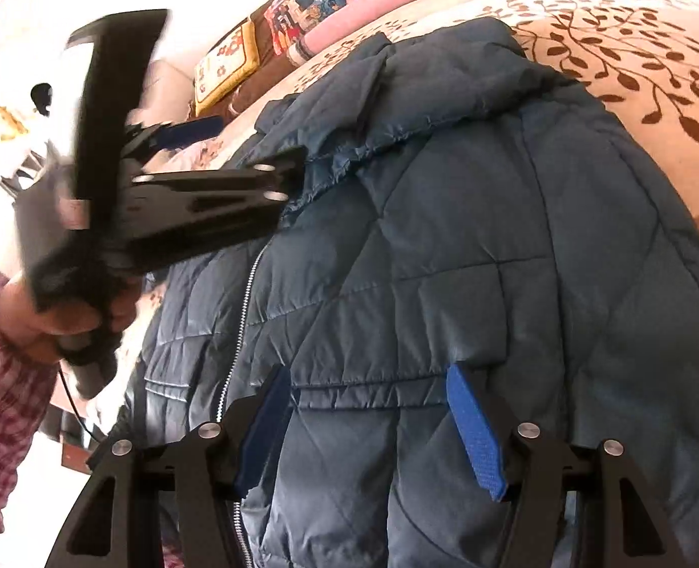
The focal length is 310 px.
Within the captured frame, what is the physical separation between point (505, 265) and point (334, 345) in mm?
86

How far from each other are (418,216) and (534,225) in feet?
0.196

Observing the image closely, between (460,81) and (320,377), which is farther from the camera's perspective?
(460,81)

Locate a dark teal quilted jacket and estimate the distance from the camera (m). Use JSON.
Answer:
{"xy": [470, 266], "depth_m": 0.124}

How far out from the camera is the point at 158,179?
102 mm

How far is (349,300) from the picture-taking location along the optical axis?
0.155 m

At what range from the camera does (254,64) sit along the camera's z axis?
910 mm

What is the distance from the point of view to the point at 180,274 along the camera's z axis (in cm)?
34.7

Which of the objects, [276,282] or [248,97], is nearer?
[276,282]

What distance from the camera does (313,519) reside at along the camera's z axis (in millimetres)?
116

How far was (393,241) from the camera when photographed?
157mm

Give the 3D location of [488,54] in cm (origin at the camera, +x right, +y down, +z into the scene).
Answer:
(9.8, -16.9, 16.4)

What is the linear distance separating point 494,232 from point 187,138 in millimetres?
211

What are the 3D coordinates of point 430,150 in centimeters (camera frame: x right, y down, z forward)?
(4.9, -8.3, 17.4)

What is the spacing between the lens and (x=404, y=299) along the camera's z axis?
136 millimetres

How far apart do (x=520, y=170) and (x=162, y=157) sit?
1.475 meters

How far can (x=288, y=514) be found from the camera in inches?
4.95

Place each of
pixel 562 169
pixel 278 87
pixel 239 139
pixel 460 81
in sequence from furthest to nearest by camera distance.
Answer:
pixel 278 87 > pixel 239 139 > pixel 460 81 > pixel 562 169
